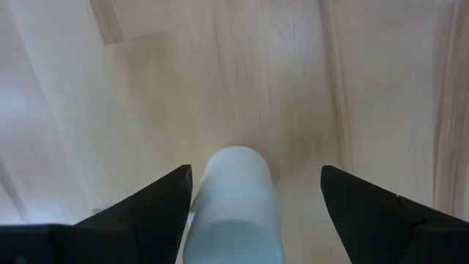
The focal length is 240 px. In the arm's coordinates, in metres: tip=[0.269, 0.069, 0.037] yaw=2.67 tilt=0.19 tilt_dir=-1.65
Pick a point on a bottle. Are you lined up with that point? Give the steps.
Bottle: pixel (234, 202)
Where the gripper would land: (258, 175)
Offset right in the image ≈ -0.009 m
Offset up in the image ≈ -0.001 m
Image right, in the arm's axes = (cos(yaw), sin(yaw)) = (cos(2.67), sin(2.67)) = (-0.891, 0.454)
Image up, in the arm's axes = (-sin(yaw), cos(yaw)) = (-0.454, -0.891)
Move = offset right × image right + offset up × image up = -0.009 × (-0.891, 0.454) + (-0.001) × (-0.454, -0.891) = (0.008, -0.003) m
Goal = tip + move = (0.269, 0.069) + (0.008, -0.003) = (0.277, 0.066) m
Distance to move = √(0.008² + (-0.003)²) = 0.009 m
Lined up (within 0.02 m)? 0.009 < 0.02, so yes
